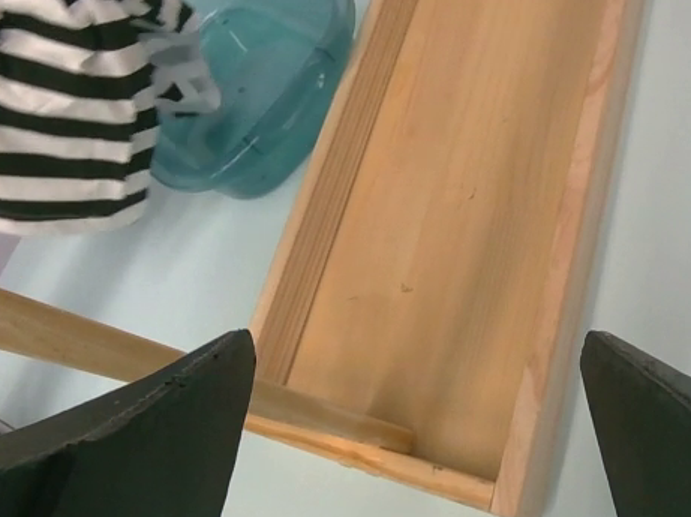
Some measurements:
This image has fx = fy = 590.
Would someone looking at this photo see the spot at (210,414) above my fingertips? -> No.
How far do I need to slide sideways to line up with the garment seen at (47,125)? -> Estimate: 0.280 metres to the left.
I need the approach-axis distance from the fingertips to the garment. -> Roughly 0.278 metres ahead of the tips.
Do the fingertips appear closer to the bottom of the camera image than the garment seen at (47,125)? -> Yes.
